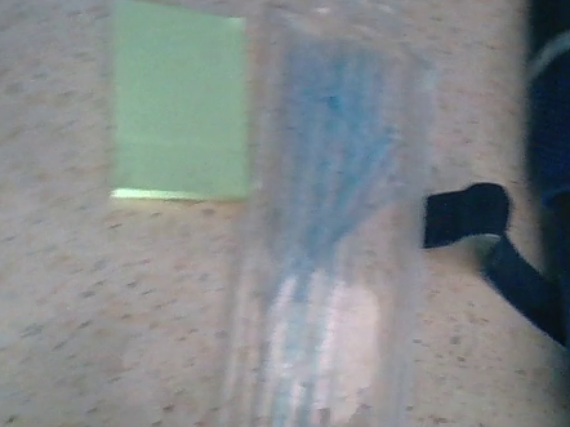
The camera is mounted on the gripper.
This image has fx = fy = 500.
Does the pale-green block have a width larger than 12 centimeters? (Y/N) N
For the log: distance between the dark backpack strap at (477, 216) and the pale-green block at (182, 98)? About 13.3 centimeters apart.
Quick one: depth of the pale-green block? I'd say 19.6 centimeters.
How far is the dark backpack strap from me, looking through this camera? About 21.6 centimeters.
